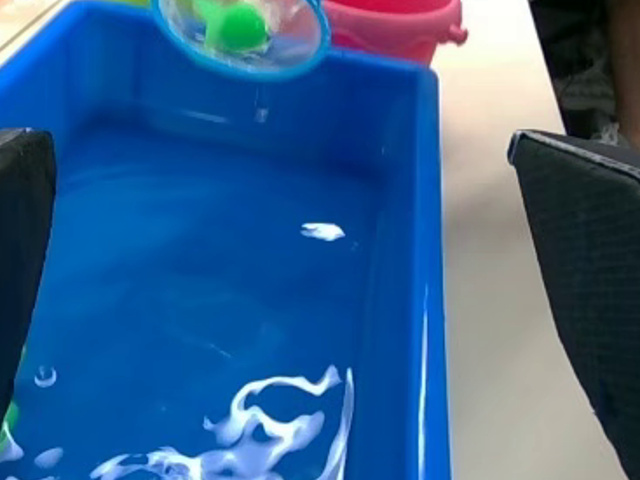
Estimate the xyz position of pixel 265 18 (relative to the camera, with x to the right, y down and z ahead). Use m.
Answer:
(-0.023, -0.094, 0.284)

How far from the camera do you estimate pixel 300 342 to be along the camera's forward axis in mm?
289

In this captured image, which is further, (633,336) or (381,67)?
(381,67)

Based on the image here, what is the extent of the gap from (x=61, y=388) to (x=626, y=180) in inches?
8.82

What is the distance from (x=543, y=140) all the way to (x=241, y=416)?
0.625 ft

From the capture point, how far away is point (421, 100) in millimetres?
319

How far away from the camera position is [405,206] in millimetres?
281

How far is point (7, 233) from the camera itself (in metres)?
0.073

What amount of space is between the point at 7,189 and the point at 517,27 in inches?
24.08

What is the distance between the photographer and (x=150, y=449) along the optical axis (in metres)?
0.240

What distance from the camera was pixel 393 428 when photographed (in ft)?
0.693

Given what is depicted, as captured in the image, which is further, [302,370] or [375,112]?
[375,112]

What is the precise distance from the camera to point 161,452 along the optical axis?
0.240 metres

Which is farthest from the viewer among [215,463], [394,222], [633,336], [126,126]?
[126,126]

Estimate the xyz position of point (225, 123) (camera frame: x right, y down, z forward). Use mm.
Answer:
(-52, -64, 367)

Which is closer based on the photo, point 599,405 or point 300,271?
point 599,405

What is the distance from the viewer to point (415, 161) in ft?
0.927

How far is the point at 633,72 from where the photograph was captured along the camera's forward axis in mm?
1505

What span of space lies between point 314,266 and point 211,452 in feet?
0.354

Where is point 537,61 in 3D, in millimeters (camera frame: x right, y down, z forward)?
(174, -144, 567)

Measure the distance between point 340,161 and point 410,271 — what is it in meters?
0.142

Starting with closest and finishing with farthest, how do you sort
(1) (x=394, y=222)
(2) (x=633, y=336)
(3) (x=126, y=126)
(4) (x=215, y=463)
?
(2) (x=633, y=336) < (4) (x=215, y=463) < (1) (x=394, y=222) < (3) (x=126, y=126)
